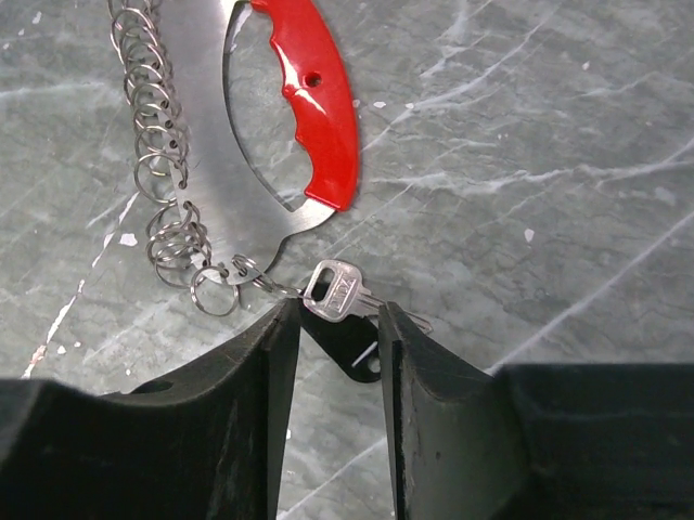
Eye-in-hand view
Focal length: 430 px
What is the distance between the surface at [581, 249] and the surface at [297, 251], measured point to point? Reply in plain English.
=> Between the surface at [581, 249] and the surface at [297, 251], the distance is 11.6 cm.
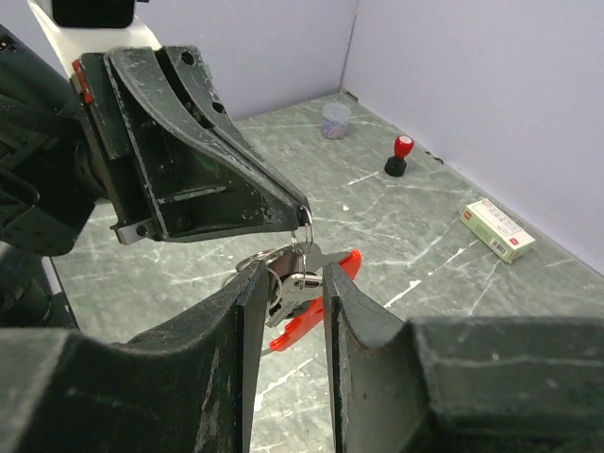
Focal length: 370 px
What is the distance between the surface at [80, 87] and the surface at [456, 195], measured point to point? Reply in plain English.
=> Between the surface at [80, 87] and the surface at [456, 195], the distance is 67.0 cm.
